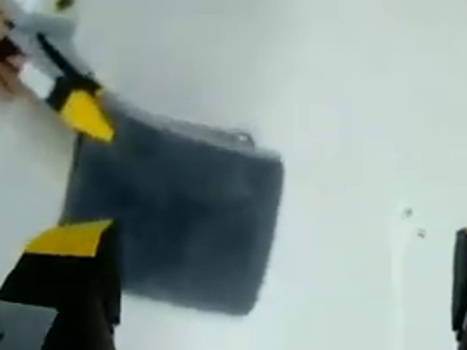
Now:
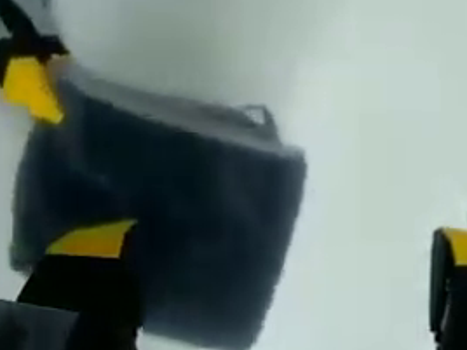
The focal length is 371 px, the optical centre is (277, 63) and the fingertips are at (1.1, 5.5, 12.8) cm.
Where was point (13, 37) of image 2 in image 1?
[65, 75]
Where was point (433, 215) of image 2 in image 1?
[389, 212]
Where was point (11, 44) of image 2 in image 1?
[67, 80]
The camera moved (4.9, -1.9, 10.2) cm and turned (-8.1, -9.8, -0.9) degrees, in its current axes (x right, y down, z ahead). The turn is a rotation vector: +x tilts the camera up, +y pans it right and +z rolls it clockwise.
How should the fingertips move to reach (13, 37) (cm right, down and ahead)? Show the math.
In image 1: (65, 75)
Lens distortion: too large to triangulate
Depth by eye: about 20.2 cm
Right of the camera: about -17.8 cm
Down from the camera: about -1.7 cm
Offset = (right, down, depth) - fingertips = (-17.8, -1.7, 20.2) - (1.1, 5.5, 12.8) = (-18.9, -7.2, 7.4) cm
Is that point where the fingertips would close? no
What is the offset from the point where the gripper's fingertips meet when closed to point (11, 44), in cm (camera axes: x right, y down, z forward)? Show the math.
In image 1: (67, 80)
Lens distortion: too large to triangulate
Depth by eye: about 19.4 cm
Right of the camera: about -17.2 cm
Down from the camera: about -1.2 cm
Offset = (right, down, depth) - fingertips = (-17.2, -1.2, 19.4) - (1.1, 5.5, 12.8) = (-18.3, -6.7, 6.6) cm
Is that point where the fingertips would close? no
